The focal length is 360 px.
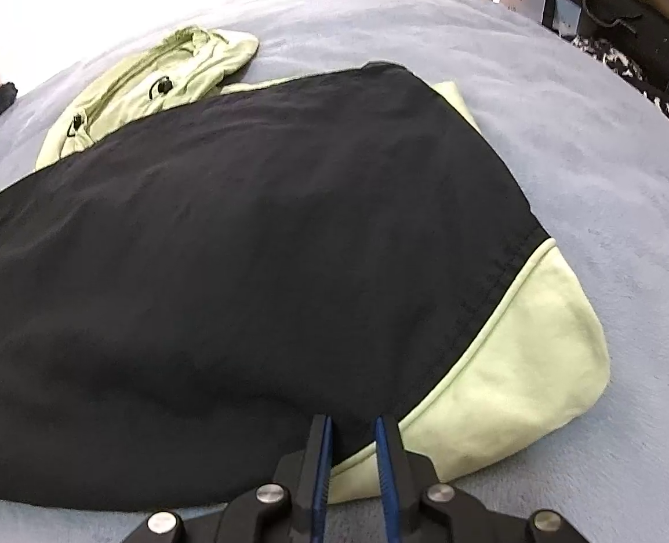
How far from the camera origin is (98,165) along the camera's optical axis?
0.686 ft

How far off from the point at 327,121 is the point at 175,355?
0.150 meters

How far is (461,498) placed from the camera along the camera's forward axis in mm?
64

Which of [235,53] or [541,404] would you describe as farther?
[235,53]

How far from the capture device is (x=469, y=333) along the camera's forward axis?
0.112 m

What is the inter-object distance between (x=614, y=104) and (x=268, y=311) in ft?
1.271

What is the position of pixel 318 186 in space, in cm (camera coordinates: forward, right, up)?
(15.8, -0.7, 3.9)

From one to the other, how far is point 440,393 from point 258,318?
7.0 centimetres

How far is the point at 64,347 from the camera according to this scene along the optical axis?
0.415 feet

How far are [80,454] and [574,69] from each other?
54.7 centimetres

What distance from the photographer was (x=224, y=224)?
15.0cm

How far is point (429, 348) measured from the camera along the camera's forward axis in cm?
11.4

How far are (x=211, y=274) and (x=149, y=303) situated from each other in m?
0.031

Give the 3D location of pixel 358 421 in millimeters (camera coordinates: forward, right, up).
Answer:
(107, 8, -48)

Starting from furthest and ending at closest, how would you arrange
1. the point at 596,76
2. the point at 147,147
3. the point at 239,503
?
the point at 596,76, the point at 147,147, the point at 239,503

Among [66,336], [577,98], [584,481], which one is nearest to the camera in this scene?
[584,481]

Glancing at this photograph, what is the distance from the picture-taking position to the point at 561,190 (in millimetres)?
174

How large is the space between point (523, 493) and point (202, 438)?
11.5 centimetres

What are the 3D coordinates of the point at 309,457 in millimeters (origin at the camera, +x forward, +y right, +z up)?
(85, -7, -49)

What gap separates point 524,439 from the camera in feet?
0.302

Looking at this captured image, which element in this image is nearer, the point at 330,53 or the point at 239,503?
the point at 239,503

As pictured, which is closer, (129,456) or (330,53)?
(129,456)

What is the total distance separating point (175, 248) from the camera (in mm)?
149
